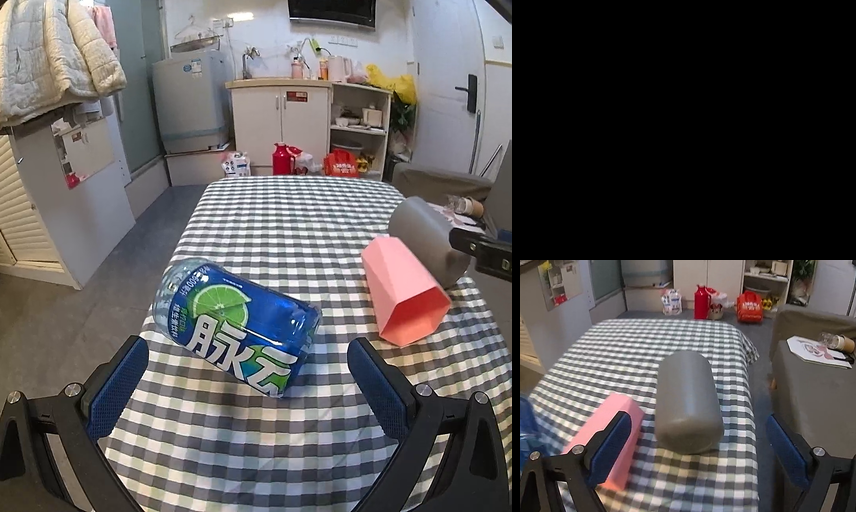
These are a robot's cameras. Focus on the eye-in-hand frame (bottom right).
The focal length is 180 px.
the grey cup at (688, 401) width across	64 millimeters
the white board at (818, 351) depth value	685 millimeters
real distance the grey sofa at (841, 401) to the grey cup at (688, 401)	608 millimeters
